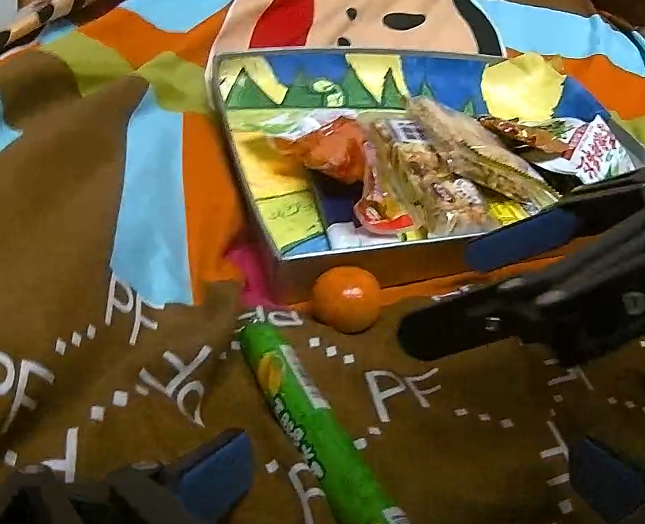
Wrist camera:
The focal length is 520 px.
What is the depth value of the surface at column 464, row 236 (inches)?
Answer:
It's about 10.5 inches away.
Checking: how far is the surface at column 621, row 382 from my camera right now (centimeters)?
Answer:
Its depth is about 21.1 centimeters.
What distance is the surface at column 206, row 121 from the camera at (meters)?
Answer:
That's 0.361 meters.
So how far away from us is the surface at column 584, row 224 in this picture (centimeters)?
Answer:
21.4 centimeters from the camera.
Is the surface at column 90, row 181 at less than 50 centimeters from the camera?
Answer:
yes
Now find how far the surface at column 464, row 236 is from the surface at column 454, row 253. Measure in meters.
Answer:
About 0.011 meters apart.
